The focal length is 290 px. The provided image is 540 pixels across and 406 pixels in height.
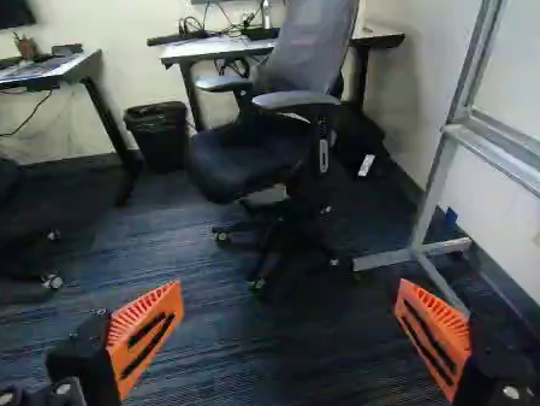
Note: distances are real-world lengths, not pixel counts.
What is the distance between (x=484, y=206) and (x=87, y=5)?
2199 mm

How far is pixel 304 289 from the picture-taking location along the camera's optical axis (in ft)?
3.882

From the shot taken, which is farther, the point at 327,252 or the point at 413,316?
the point at 327,252

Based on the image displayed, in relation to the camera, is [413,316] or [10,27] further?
[10,27]

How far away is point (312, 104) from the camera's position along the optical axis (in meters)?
0.754

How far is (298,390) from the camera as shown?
2.886 ft

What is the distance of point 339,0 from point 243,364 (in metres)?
1.191

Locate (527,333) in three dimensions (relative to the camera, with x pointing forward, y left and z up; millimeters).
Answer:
(942, -922, -465)

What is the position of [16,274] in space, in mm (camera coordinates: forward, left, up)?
(1309, 1147, -323)

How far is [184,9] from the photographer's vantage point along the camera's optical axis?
169.7cm

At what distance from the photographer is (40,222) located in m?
1.708

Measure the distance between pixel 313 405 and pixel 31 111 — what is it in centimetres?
233.5

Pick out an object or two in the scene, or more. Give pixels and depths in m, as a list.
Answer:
- bin (158, 135): 1.876 m

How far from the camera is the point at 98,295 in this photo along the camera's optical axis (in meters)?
1.256

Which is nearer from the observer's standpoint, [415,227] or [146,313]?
[146,313]

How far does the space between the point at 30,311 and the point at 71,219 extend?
24.66 inches

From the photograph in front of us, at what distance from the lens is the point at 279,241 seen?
1416 millimetres

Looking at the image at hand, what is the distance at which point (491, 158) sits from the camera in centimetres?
68.1
